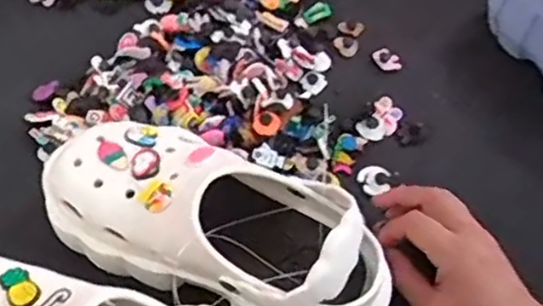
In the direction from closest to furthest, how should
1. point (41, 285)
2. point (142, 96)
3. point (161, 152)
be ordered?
point (41, 285)
point (161, 152)
point (142, 96)

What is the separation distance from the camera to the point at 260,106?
1.898 feet

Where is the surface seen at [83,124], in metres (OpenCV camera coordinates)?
(-0.165, -0.025, 0.576)

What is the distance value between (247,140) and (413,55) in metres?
0.217

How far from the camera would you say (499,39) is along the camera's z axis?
0.680 metres

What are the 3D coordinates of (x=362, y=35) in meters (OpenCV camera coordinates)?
(0.091, -0.118, 0.676)

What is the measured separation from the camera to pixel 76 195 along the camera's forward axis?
46.2 cm

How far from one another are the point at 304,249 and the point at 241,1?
1.011 ft

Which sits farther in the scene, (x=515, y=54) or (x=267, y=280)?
(x=515, y=54)

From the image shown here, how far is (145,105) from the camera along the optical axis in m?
0.583

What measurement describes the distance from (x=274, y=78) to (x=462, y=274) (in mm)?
252

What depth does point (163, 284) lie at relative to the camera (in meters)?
0.469

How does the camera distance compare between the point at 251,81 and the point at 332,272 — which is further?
the point at 251,81

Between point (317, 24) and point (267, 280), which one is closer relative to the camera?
point (267, 280)

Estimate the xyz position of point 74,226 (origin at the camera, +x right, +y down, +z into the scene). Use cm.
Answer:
(-14.4, 5.4, 47.2)

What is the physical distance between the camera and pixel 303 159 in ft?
1.853

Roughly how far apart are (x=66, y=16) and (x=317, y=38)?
0.848 feet

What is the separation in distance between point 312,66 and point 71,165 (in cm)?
27.0

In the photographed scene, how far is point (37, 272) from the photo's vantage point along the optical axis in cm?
41.3

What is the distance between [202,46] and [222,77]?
0.148 feet

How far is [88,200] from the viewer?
45.8 cm

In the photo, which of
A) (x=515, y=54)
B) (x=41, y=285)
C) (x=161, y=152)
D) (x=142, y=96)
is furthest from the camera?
(x=515, y=54)

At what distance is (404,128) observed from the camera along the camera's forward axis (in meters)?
0.605
